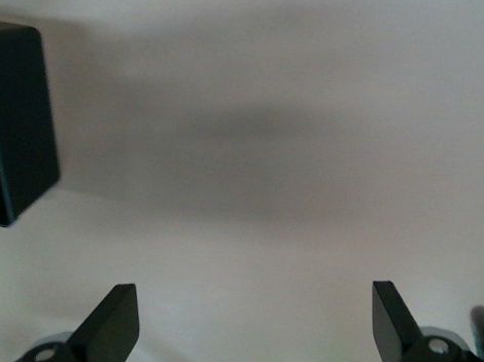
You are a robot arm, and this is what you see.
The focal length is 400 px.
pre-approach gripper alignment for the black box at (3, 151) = left by 30.5 cm and up by 1.7 cm
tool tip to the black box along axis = 29.5 cm
